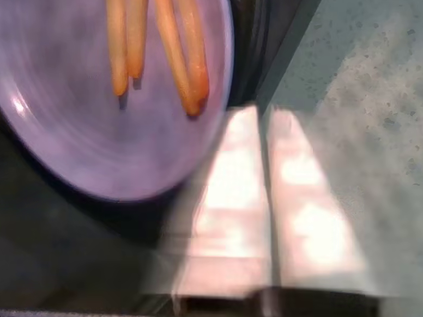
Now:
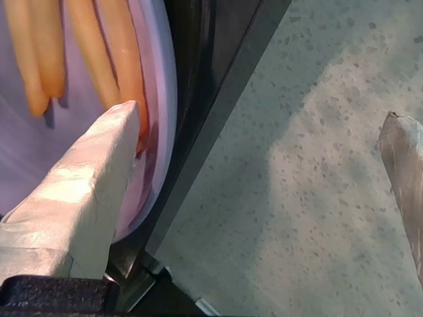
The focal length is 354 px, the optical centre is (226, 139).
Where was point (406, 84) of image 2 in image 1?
[404, 66]
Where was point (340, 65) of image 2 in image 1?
[354, 57]
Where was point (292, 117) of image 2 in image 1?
[318, 104]
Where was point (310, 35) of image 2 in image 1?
[330, 37]
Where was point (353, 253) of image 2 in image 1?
[375, 221]
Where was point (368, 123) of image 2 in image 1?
[379, 101]
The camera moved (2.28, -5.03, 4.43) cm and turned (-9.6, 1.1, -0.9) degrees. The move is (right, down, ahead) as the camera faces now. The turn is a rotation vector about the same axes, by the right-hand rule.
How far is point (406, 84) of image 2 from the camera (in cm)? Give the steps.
In image 1: (404, 66)
Lens distortion: small
Corrected for the turn = (404, 66) rotated by (9.6, -1.1, 0.9) degrees = (406, 5)
Shift in y = 5 − 84 = -79 px
Pixels from centre = 5 − 139 = -134 px
Depth = (focal length × move down − pixels from centre × move ahead) / shift = (354 × (-5.03) − (-134) × 4.43) / (-79) = (-1780.62 − (-593.62)) / (-79) = -1187 / (-79) = 15.0 cm
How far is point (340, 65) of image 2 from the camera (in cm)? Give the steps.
In image 1: (354, 57)
Lens distortion: small
Corrected for the turn = (354, 57) rotated by (9.6, -1.1, 0.9) degrees = (355, -6)
Shift in y = -6 − 65 = -71 px
Pixels from centre = -6 − 139 = -145 px
Depth = (focal length × move down − pixels from centre × move ahead) / shift = (354 × (-5.03) − (-145) × 4.43) / (-71) = (-1780.62 − (-642.35)) / (-71) = -1138.27 / (-71) = 16.0 cm
